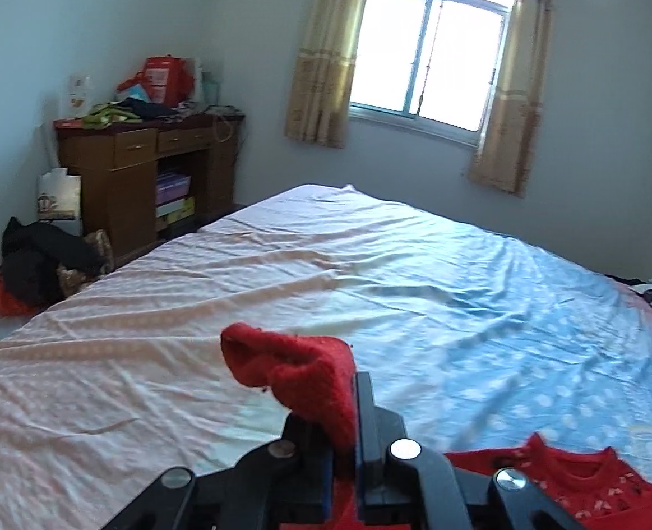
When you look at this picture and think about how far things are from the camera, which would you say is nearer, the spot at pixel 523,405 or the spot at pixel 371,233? the spot at pixel 523,405
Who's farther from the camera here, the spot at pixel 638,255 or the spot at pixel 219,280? the spot at pixel 638,255
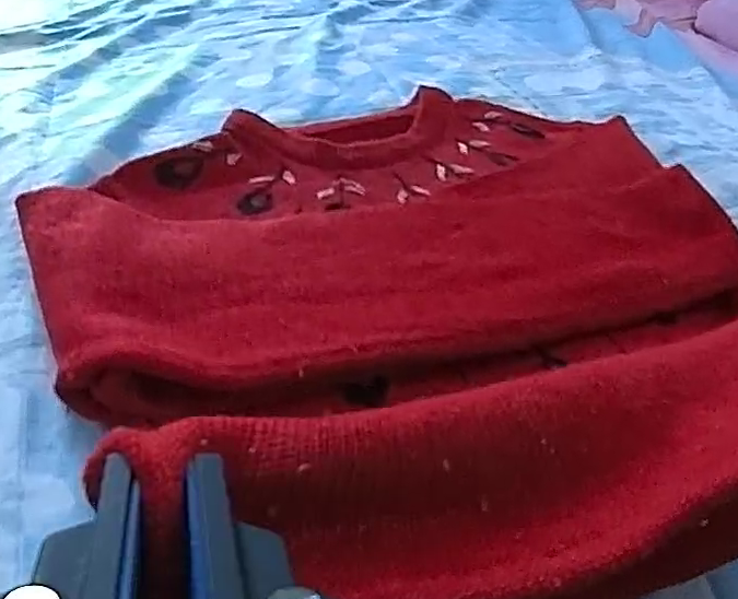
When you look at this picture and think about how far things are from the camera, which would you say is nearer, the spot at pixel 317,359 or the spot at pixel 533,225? the spot at pixel 317,359
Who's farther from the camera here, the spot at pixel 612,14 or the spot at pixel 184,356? the spot at pixel 612,14
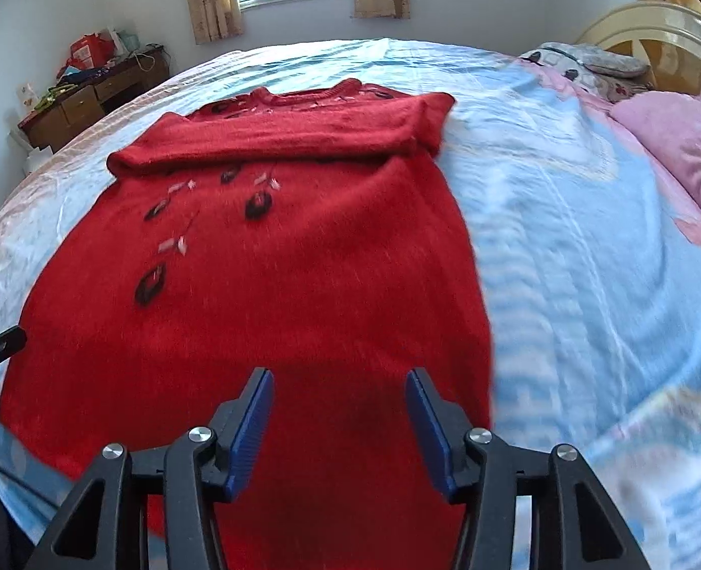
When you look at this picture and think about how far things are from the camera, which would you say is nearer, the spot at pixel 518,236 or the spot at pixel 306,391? the spot at pixel 306,391
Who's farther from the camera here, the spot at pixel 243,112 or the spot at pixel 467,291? the spot at pixel 243,112
